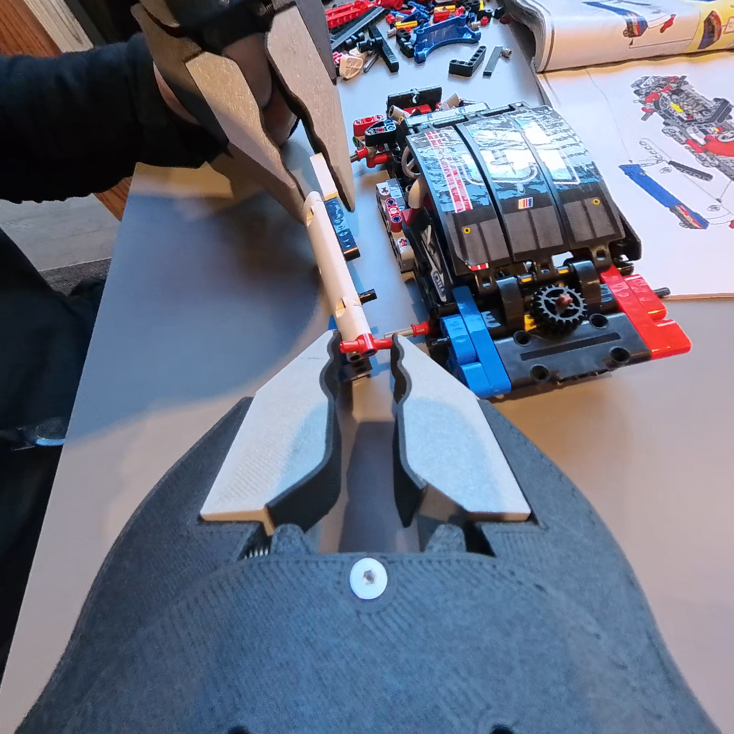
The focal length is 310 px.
**Less than 10cm between the lens and the red cross connector seen at x=357, y=345? (Y/N)**
N

**How far do you reckon point x=335, y=289 is from the red cross connector seen at x=357, y=345? [cm] Roughly is fine.**
A straight line from point x=335, y=289 to the red cross connector seen at x=357, y=345 would be 4cm long.

**Report the depth value at the car model seen at x=516, y=246. [cm] Roughly is fine.**
The camera's distance to the car model seen at x=516, y=246 comes out to 13cm.

**please estimate depth for point x=720, y=122
[cm] Roughly is fine.**
The camera sees point x=720, y=122 at a depth of 23cm.

**Given point x=335, y=289 and point x=663, y=278, return the one closer to the camera.**
Point x=335, y=289 and point x=663, y=278 differ in depth, and the closer of them is point x=335, y=289.

**What distance is point x=222, y=255 from the camera at? [cm] Roughly is fine.**
Measured from the camera, point x=222, y=255 is 22cm away.

**Based on this photo, what's the distance between the car model seen at x=516, y=246 and point x=33, y=280? [cm] Roughly is fine.**
Between the car model seen at x=516, y=246 and point x=33, y=280, the distance is 36cm.

